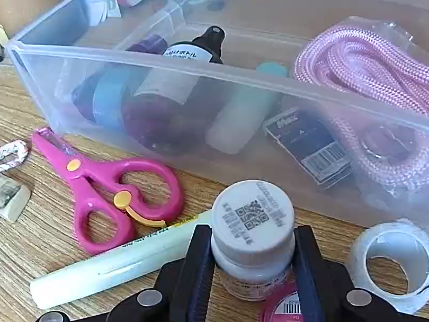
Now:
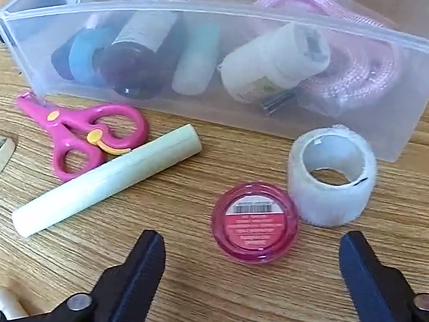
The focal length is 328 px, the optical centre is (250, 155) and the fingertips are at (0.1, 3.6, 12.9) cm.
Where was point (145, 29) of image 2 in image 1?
[177, 82]
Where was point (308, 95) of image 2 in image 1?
[373, 183]
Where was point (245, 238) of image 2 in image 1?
out of view
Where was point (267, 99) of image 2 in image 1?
[321, 174]
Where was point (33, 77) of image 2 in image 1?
[51, 113]
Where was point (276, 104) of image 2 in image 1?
[331, 180]
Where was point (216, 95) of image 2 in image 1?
[260, 157]
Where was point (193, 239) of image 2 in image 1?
out of view
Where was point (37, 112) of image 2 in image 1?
[55, 157]
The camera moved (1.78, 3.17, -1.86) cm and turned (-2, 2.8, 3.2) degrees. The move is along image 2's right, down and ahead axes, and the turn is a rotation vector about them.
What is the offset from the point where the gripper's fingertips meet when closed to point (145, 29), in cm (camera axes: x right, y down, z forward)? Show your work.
Same point in image 1: (177, 82)
Lens distortion: too large to triangulate
Depth ≈ 13.5 cm
Right of the camera ≈ -4.7 cm
Down from the camera ≈ -5.7 cm
Offset = (right, down, depth) - fingertips = (-4.7, -5.7, 13.5) - (0.1, 3.6, 12.9) = (-4.8, -9.3, 0.6) cm
Would the fingertips close on that exact spot? no
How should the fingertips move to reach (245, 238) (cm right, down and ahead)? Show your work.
Same point in image 1: out of view, so can't triangulate
Depth ≈ 12.8 cm
Right of the camera = (x - centre x) × depth / focal length = (245 - 250) × 12.8 / 328 = -0.2 cm
Down from the camera = (y - centre y) × depth / focal length = (238 - 155) × 12.8 / 328 = 3.2 cm
Offset = (right, down, depth) - fingertips = (-0.2, 3.2, 12.8) - (0.1, 3.6, 12.9) = (-0.3, -0.4, -0.1) cm
Would the fingertips close on that exact spot? yes
